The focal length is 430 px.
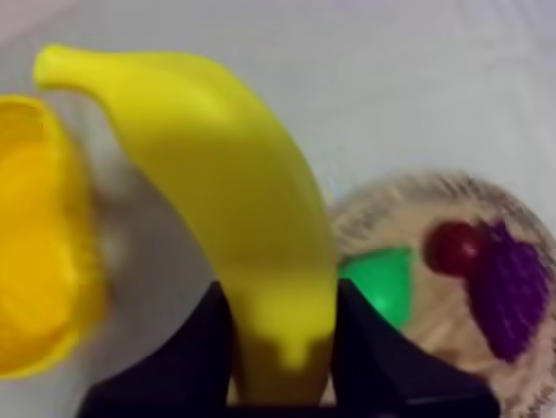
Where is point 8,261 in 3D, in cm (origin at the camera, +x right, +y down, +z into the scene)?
(-28.0, 5.4, 38.1)

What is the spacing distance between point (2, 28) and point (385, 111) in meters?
0.459

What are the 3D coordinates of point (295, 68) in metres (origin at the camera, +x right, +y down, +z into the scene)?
(0.018, -0.139, 0.411)

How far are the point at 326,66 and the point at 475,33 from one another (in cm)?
18.1

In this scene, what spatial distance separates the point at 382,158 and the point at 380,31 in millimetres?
137

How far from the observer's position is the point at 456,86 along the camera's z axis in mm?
413

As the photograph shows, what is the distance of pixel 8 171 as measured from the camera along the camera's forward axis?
15.00 inches

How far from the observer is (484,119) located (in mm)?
410

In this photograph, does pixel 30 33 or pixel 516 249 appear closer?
pixel 516 249

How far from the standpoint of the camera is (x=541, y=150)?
1.335ft

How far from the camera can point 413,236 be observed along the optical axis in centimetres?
39.1

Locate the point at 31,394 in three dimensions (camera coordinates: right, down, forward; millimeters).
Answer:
(-268, 202, 380)

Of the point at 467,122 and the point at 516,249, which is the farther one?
the point at 467,122

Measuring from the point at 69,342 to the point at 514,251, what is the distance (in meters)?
0.379

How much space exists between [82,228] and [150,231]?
3.45 inches

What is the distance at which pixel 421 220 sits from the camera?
1.278 feet

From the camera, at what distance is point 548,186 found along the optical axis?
0.402 meters

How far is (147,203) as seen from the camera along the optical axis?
1.318ft

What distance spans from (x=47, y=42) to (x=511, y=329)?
1.893 ft

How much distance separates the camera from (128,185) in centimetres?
40.3

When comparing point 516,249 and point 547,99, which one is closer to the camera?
point 516,249
